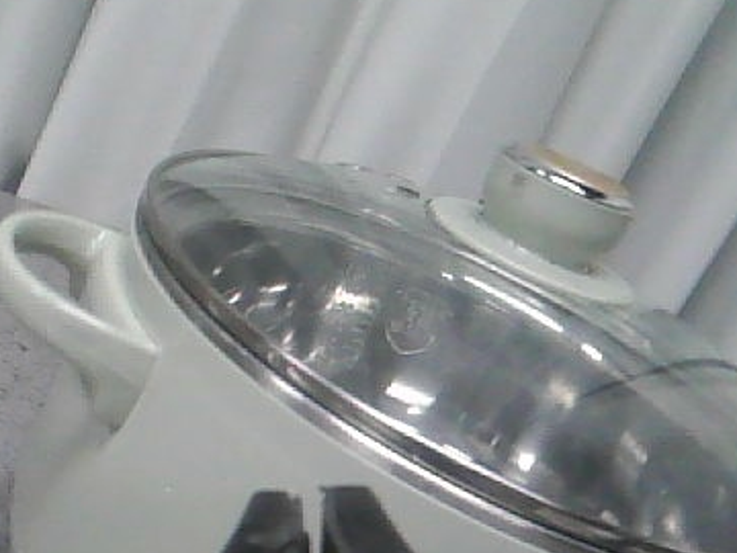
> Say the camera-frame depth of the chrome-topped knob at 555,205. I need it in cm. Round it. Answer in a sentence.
Seen from the camera, the chrome-topped knob at 555,205 lies at a depth of 30 cm.
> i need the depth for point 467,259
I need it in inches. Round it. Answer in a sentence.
Point 467,259 lies at roughly 11 in from the camera.
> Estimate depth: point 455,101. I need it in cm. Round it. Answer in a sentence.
Point 455,101 sits 68 cm from the camera.
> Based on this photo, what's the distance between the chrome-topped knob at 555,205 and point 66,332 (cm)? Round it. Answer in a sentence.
The straight-line distance between the chrome-topped knob at 555,205 and point 66,332 is 14 cm.
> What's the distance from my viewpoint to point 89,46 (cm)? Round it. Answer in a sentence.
The distance between the lens and point 89,46 is 62 cm.
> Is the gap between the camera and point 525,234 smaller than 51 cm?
Yes.
